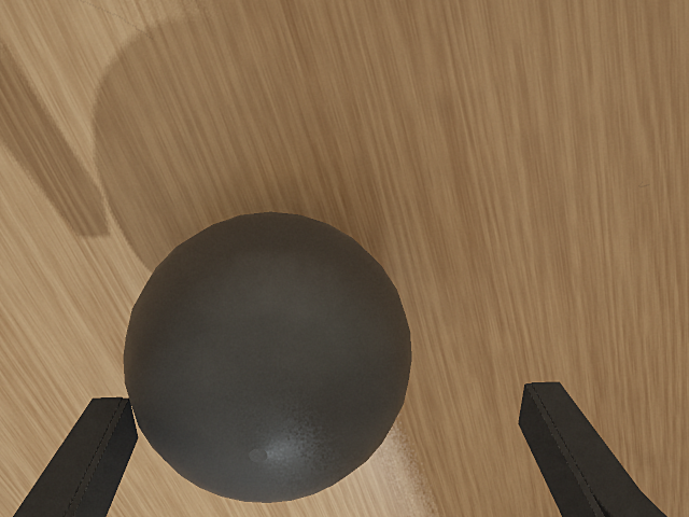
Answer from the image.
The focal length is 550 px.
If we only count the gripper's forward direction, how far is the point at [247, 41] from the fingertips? 1.4 inches
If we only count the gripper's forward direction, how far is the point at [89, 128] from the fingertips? 1.4 inches
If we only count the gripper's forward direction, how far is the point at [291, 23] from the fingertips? 1.4 inches
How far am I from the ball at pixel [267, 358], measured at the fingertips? 1.2 inches
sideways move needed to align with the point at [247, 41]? Left by 0.6 inches
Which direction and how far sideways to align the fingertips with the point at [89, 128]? Left by 2.0 inches
